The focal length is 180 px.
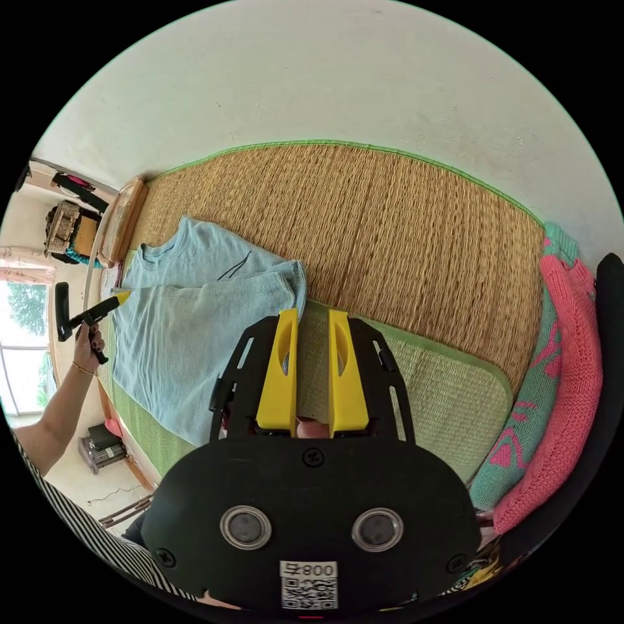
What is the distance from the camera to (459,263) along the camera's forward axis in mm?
215

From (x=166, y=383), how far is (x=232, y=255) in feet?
1.098

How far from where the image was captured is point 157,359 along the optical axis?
1.121 ft

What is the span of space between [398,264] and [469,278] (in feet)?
0.387

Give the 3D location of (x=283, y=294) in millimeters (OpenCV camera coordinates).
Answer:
(-44, -33, 255)

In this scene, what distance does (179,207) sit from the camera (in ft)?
1.202

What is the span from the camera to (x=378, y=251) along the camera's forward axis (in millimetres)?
246

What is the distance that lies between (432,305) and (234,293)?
30.7cm

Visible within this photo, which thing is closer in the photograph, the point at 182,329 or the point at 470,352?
the point at 470,352

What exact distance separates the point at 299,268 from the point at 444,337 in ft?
0.762

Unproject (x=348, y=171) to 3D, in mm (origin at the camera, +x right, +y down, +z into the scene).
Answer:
(57, -250, 250)

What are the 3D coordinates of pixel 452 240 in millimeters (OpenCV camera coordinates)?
(210, -118, 215)

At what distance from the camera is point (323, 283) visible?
26.8 centimetres

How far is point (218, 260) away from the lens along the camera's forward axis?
31.4cm

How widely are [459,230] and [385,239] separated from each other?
0.129m

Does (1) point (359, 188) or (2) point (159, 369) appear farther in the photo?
(2) point (159, 369)

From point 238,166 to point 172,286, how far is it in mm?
318

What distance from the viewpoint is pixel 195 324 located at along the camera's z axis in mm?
312

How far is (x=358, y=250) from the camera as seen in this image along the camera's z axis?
0.253m

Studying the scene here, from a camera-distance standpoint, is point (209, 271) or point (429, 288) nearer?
point (429, 288)

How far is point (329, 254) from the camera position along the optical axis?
26.5cm
